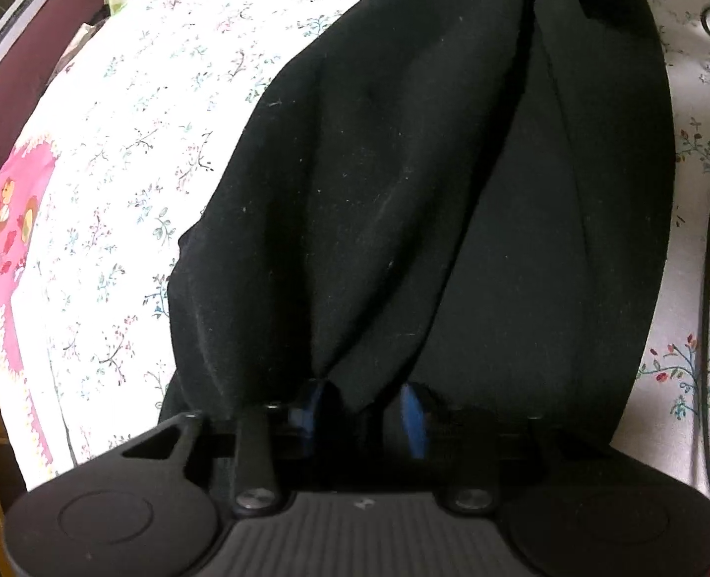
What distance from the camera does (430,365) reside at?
139 mm

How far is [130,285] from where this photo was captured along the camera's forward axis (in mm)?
244

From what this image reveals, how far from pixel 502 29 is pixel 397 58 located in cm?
5.4

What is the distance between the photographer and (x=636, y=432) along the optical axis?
111mm

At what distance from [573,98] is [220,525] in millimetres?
195

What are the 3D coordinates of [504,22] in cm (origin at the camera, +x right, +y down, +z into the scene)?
(7.2, -13.1, 13.5)

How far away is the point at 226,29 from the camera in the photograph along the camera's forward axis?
0.985 ft

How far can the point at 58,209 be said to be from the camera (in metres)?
0.348

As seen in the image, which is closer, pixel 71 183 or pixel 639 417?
pixel 639 417

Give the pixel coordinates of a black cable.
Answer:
(708,256)

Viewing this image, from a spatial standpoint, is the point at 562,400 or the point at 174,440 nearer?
the point at 174,440

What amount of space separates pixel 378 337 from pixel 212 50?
335 mm

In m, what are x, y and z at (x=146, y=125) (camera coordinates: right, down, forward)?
(-0.206, -0.162, 0.298)

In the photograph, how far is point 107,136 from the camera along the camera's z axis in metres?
0.331

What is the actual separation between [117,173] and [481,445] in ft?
1.228

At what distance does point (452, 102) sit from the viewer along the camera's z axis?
5.25 inches

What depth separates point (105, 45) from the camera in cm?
43.4

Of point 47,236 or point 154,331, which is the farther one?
point 47,236
